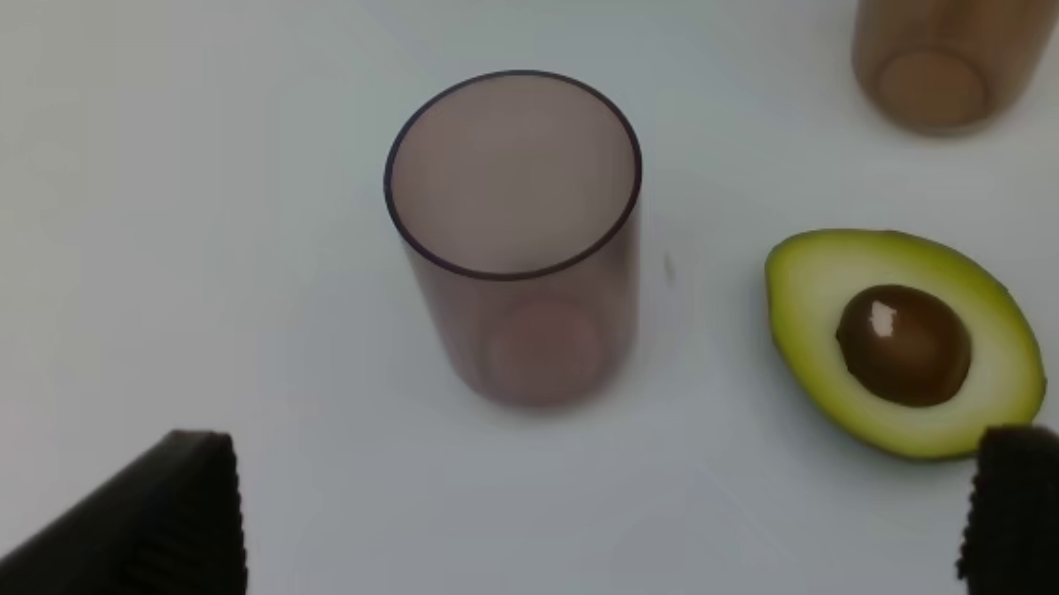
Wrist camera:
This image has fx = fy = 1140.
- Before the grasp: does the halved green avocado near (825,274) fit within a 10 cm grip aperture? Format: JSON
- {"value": true}
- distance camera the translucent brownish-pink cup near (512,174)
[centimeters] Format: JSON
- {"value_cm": 37.3}
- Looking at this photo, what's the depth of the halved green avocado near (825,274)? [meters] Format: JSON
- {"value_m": 0.369}
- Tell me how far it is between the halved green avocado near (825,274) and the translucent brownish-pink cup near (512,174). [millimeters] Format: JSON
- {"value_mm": 106}
